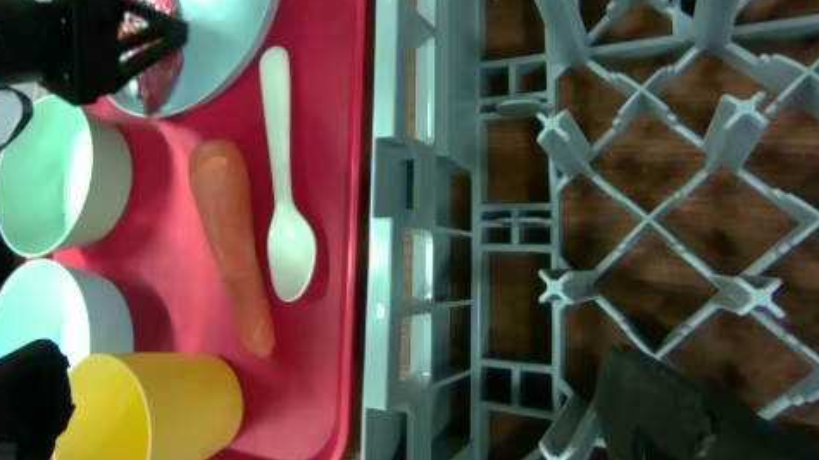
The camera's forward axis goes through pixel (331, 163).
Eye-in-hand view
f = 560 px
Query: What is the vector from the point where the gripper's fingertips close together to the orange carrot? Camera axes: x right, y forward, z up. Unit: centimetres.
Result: (-6.5, 23.6, 3.0)
